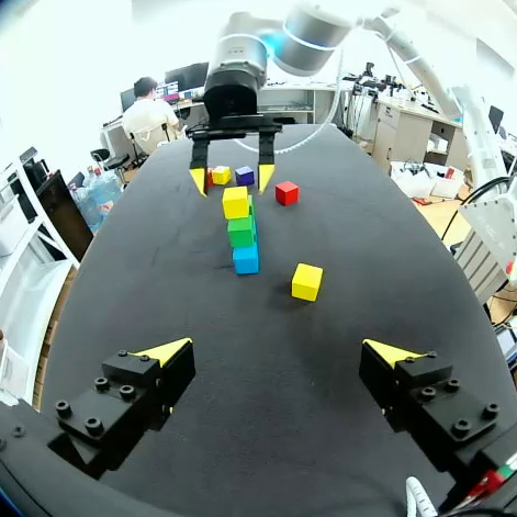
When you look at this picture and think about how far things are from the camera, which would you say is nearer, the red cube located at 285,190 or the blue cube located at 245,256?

The blue cube is closer.

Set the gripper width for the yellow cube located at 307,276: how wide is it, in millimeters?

Close to 33 millimetres.

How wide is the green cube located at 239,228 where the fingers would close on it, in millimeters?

34 millimetres, roughly.

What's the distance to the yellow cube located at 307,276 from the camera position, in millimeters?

About 270 millimetres from the camera.

